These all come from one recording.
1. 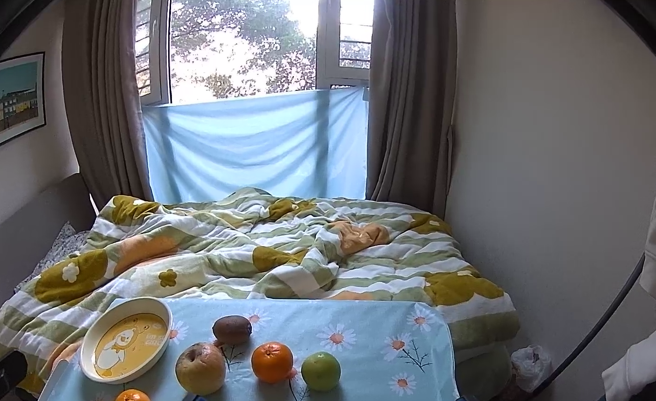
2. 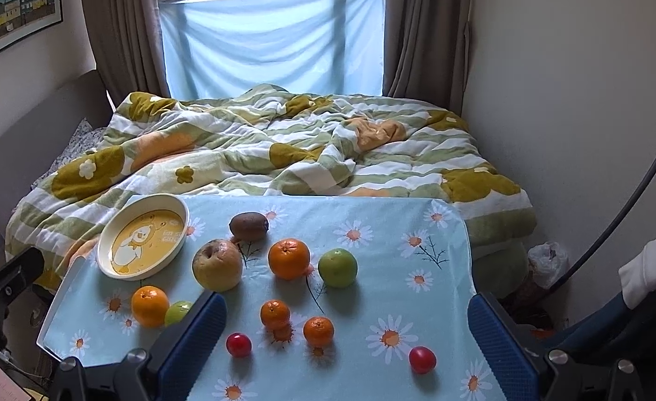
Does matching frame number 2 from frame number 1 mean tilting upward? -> no
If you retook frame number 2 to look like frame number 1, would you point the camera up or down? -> up
